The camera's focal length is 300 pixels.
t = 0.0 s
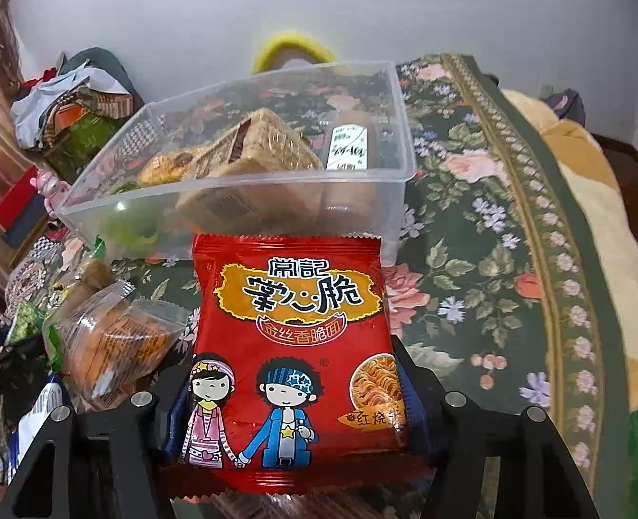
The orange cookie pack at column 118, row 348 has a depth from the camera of 4.4 inches.
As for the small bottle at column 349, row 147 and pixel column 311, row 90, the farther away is pixel column 311, row 90.
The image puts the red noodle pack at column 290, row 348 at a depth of 3.6 inches.
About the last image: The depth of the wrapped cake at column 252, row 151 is 4.9 inches.
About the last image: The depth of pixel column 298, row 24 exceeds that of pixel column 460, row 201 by 31.6 inches.
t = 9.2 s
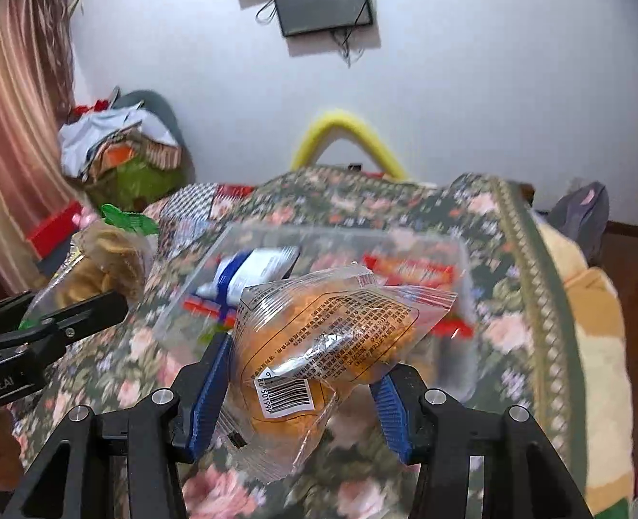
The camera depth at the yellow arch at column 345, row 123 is 49.8 inches.
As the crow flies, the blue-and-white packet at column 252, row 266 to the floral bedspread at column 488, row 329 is 9.3 inches.
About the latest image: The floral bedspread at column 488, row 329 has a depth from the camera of 10.2 inches.
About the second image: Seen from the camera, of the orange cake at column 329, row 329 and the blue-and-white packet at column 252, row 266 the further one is the blue-and-white packet.
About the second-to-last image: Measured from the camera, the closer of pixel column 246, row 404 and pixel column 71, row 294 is pixel column 246, row 404.
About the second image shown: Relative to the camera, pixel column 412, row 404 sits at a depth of 2.8 inches.
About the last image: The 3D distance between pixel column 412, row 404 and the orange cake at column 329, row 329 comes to 1.3 inches.
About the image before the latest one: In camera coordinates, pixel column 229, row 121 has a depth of 10.4 inches.
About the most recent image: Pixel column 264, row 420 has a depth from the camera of 3.4 inches.
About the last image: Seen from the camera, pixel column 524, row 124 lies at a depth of 40.2 inches.
